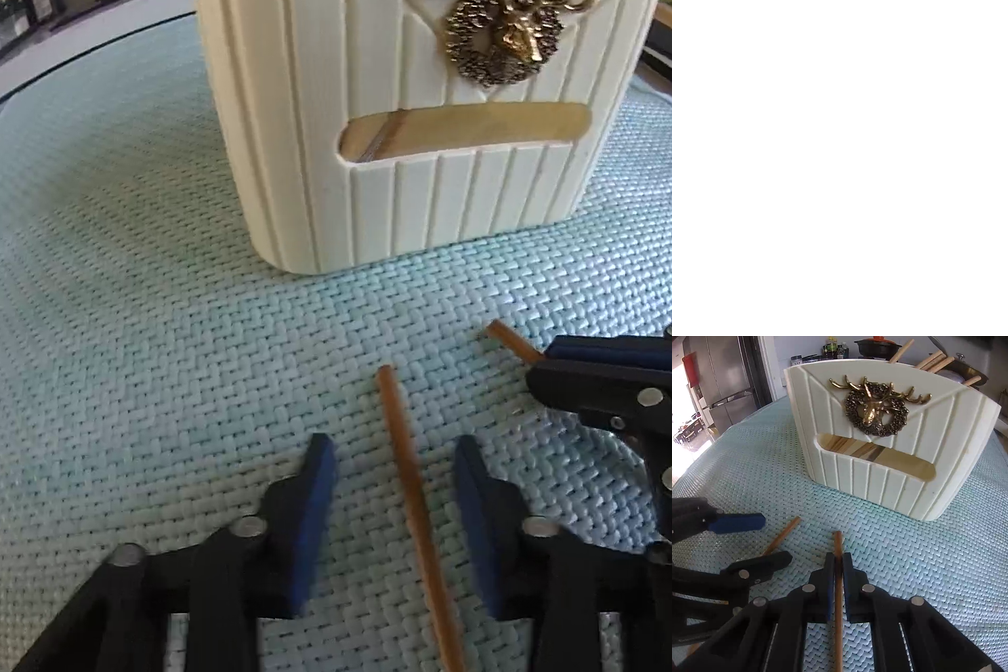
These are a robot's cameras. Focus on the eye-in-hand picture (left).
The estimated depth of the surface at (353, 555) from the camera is 0.110 m.
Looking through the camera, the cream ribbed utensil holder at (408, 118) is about 0.112 m away.
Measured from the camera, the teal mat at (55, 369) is 0.152 m away.
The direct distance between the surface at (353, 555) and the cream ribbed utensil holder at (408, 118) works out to 0.130 m.
